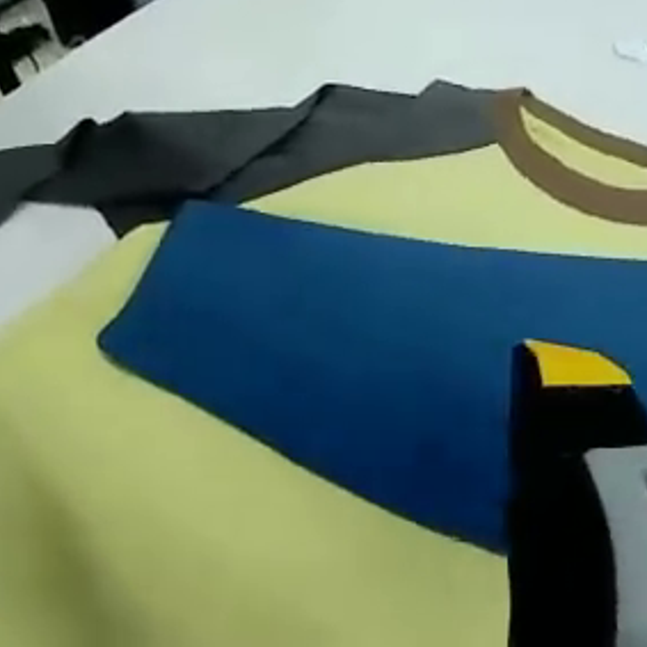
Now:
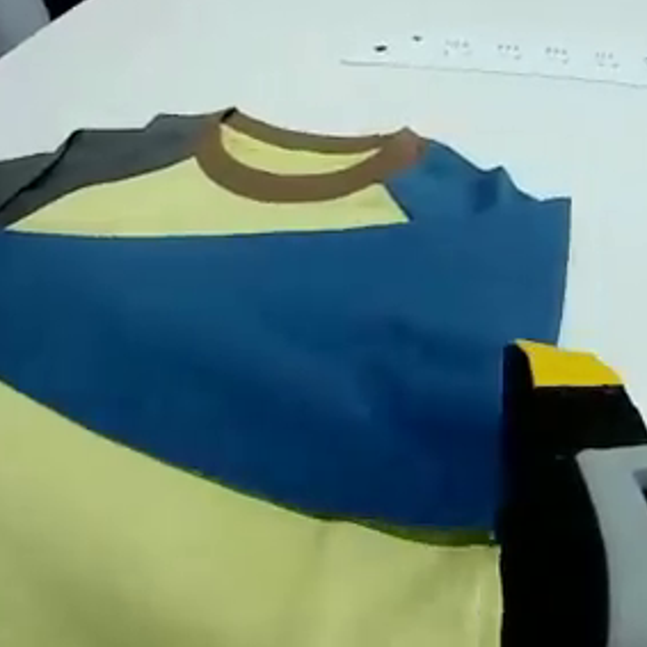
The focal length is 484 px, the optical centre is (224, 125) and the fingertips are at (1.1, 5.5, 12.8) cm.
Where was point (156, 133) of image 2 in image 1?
[438, 105]
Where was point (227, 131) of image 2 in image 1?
[527, 116]
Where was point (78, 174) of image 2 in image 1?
[341, 144]
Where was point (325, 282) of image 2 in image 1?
out of view
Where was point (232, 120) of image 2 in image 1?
[527, 103]
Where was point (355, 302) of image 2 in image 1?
out of view
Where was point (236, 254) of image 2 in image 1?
[576, 279]
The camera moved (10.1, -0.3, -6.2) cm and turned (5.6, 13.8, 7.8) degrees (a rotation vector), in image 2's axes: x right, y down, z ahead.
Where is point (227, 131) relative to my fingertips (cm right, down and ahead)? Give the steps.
Same point in image 1: (527, 116)
Lens distortion: too large to triangulate
Depth: about 31.4 cm
Right of the camera = (x - centre x) * depth / focal length = (227 - 224) * 31.4 / 484 = 0.2 cm
Down from the camera = (y - centre y) * depth / focal length = (131 - 125) * 31.4 / 484 = 0.4 cm
Offset = (right, down, depth) - fingertips = (0.2, 0.4, 31.4) - (1.1, 5.5, 12.8) = (-0.9, -5.1, 18.6) cm
If I closed now, would that point be between the fingertips? no
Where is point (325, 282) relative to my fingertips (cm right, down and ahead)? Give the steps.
Same point in image 1: out of view, so can't triangulate
Depth: about 20.0 cm
Right of the camera: about 4.4 cm
Down from the camera: about 6.8 cm
Offset = (right, down, depth) - fingertips = (4.4, 6.8, 20.0) - (1.1, 5.5, 12.8) = (3.3, 1.3, 7.2) cm
If I closed now, would that point be between the fingertips? no
